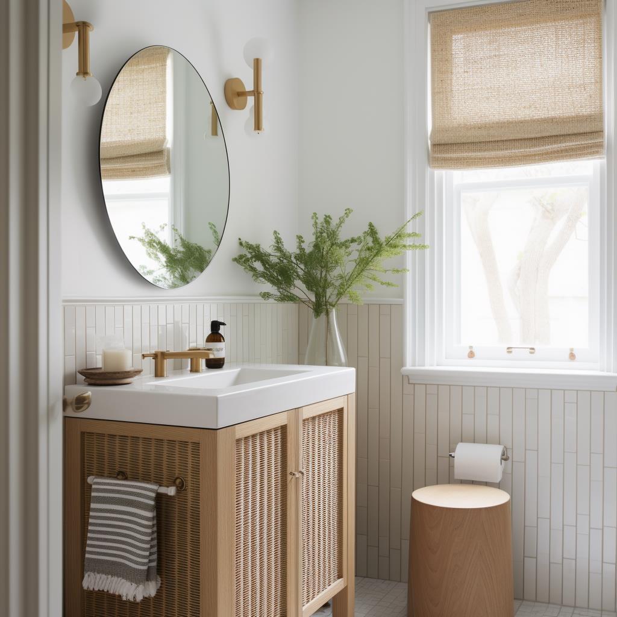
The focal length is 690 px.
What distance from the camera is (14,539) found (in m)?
1.18

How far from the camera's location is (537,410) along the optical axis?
2645 mm

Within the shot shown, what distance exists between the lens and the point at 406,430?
9.30 feet

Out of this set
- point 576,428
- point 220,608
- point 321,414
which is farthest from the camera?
point 576,428

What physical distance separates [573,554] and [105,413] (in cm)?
191

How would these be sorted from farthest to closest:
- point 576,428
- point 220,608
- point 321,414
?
point 576,428 → point 321,414 → point 220,608

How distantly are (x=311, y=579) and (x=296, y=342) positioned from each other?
3.87ft

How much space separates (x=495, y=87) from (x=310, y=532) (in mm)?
1836

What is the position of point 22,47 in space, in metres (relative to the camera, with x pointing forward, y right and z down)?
(1.18, -0.49, -0.45)

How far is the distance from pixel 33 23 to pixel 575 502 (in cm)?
239

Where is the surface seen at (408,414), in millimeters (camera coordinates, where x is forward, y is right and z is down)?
(2832, 412, 439)

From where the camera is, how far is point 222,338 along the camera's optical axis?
221 centimetres

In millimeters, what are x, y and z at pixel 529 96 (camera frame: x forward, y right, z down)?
(2666, 861, -826)

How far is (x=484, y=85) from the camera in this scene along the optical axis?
2.73 m

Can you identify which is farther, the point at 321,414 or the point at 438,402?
the point at 438,402

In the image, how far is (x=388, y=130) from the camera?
9.45 ft

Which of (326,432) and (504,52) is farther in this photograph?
(504,52)

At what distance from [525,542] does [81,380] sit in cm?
182

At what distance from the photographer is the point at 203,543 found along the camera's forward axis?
60.4 inches

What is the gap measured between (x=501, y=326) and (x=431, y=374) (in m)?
0.36

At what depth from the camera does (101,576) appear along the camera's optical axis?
5.13ft

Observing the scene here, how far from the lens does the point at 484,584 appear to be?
89.7 inches

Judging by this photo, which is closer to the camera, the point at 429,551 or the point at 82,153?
the point at 82,153
